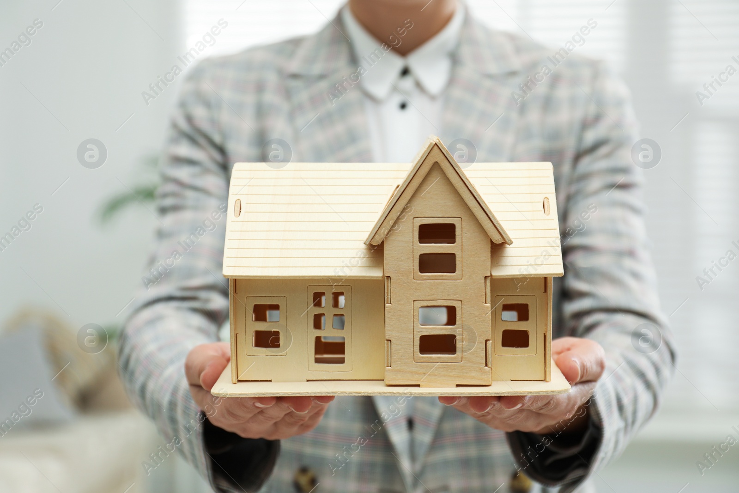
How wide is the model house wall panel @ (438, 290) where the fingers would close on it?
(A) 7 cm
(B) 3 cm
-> (A) 7 cm
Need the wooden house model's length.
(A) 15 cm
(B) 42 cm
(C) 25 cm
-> (C) 25 cm
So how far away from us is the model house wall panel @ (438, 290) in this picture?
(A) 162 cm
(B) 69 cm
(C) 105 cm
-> (B) 69 cm
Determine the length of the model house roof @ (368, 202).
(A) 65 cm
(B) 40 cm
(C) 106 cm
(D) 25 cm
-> (D) 25 cm
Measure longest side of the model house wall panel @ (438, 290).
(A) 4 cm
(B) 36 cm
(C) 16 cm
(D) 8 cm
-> (C) 16 cm
